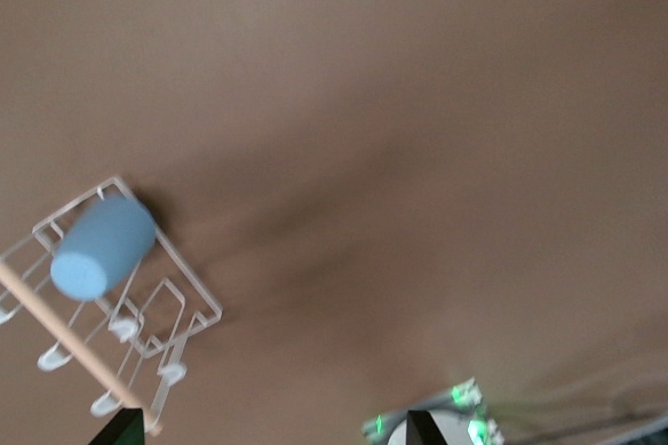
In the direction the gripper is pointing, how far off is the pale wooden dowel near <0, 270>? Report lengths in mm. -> 230 millimeters from the fingertips.
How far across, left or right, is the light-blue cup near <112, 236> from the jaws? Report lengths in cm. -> Should be 18.8 centimeters to the left.
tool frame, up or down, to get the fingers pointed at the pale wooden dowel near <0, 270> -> It's up.
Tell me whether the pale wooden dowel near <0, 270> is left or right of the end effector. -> Left, judging by the image.
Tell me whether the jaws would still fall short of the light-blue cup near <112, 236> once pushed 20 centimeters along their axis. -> Yes.
